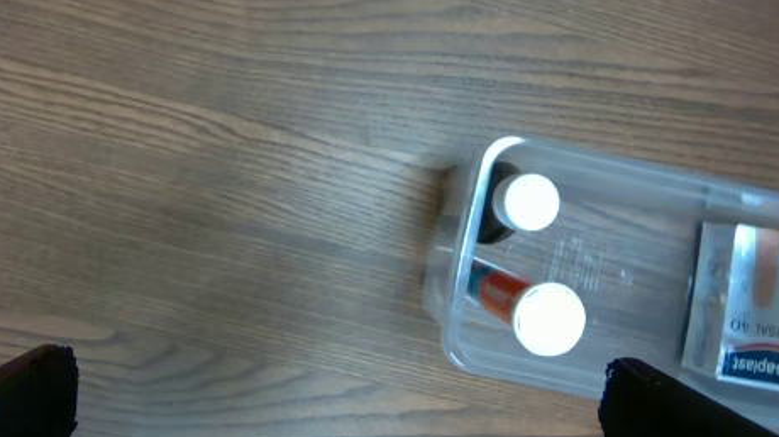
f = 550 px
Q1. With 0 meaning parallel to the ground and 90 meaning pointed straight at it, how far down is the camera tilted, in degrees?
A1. 79°.

